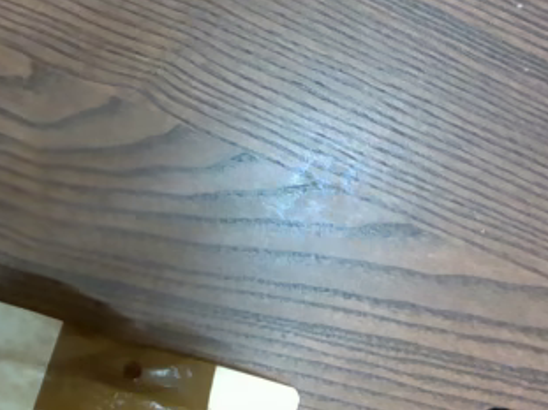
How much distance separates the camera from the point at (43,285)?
Approximately 0.239 meters.
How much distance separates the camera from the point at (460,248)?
Approximately 0.277 meters.
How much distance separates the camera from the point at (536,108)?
Approximately 0.280 meters.
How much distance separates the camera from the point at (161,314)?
Approximately 0.250 meters.
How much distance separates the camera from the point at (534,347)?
Approximately 0.287 meters.
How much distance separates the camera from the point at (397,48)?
Approximately 0.265 meters.
